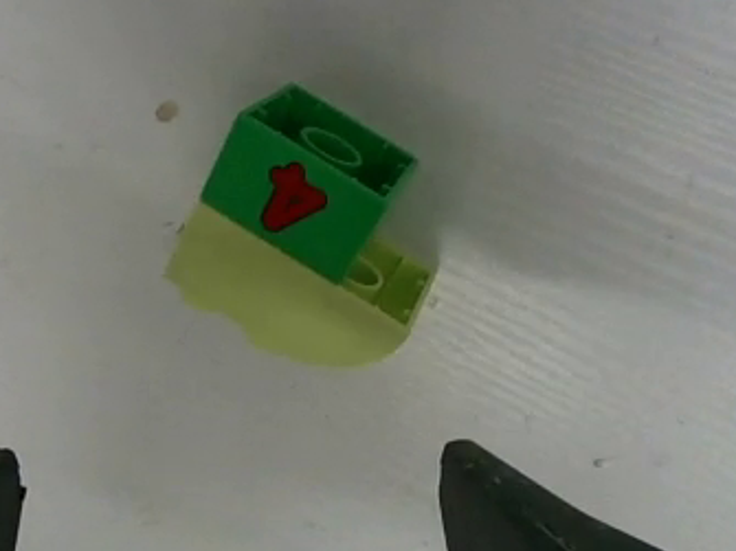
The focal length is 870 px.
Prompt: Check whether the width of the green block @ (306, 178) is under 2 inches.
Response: Yes.

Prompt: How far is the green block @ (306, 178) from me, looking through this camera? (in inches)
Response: From where the picture was taken, the green block @ (306, 178) is about 6.1 inches away.

